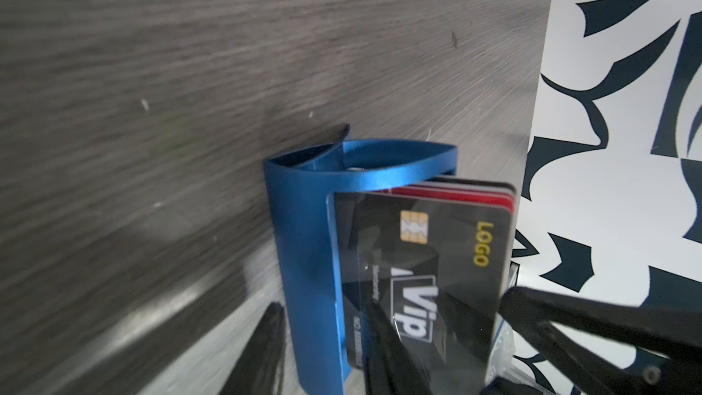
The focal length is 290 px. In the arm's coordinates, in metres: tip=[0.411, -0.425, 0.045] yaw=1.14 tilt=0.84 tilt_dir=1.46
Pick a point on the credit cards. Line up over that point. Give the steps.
Credit cards: at (427, 249)
Going straight down, the gripper lands at: (301, 314)
Error right in the image: about 0.024 m
Error up in the image: about 0.025 m
Image right, in the arm's axes = (cos(yaw), sin(yaw)) = (cos(1.14), sin(1.14)) = (0.418, 0.909)
Image up, in the arm's axes = (-sin(yaw), cos(yaw)) = (-0.909, 0.418)
Move = error right * image right + error up * image up = 0.024 * (0.418, 0.909) + 0.025 * (-0.909, 0.418) = (-0.013, 0.032) m
New position = tip + move = (0.411, -0.425) + (-0.013, 0.032) = (0.398, -0.393) m
Length of the move = sqrt((-0.013)^2 + 0.032^2) = 0.035 m
Lined up already (within 0.02 m)? 0.035 >= 0.02, so no
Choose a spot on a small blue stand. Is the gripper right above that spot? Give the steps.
Small blue stand: at (300, 244)
Going straight down, the gripper lands at: (301, 314)
Error right in the image: about -0.001 m
Error up in the image: about 0.025 m
Image right, in the arm's axes = (cos(yaw), sin(yaw)) = (cos(1.14), sin(1.14)) = (0.418, 0.909)
Image up, in the arm's axes = (-sin(yaw), cos(yaw)) = (-0.909, 0.418)
Move = error right * image right + error up * image up = -0.001 * (0.418, 0.909) + 0.025 * (-0.909, 0.418) = (-0.023, 0.010) m
New position = tip + move = (0.411, -0.425) + (-0.023, 0.010) = (0.388, -0.415) m
Length of the move = sqrt((-0.023)^2 + 0.010^2) = 0.025 m
Lined up (within 0.02 m)? 0.025 >= 0.02, so no
